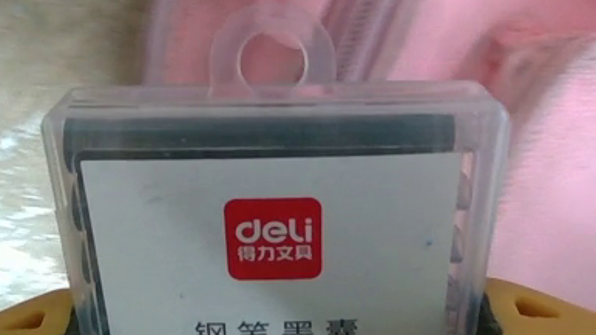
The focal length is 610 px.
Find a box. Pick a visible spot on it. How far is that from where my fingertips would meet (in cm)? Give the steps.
Where the fingertips would meet: pixel (282, 323), depth ≈ 9.3 cm
Box: pixel (275, 315), depth ≈ 7.5 cm
Ahead = object depth - fingertip depth = 7.5 - 9.3 = -1.8 cm
Right of the fingertips ≈ -0.1 cm
Down from the fingertips ≈ -0.8 cm
Distance = √(ahead² + right² + down²) = √((-1.8)² + (-0.1)² + (-0.8)²) = 2.0 cm
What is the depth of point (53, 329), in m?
0.078
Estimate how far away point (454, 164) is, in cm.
6.9
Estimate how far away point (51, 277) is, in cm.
17.8
